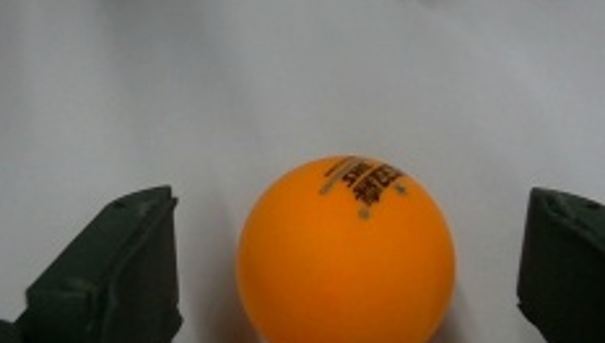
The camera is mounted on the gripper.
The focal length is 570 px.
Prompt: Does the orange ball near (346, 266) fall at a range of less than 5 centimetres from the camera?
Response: Nope.

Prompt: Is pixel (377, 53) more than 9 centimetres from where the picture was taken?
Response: Yep.

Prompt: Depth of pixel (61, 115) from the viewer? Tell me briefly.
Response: The scene depth at pixel (61, 115) is 14.1 centimetres.

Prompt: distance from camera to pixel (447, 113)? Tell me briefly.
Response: Judging by eye, pixel (447, 113) is 14.8 centimetres from the camera.

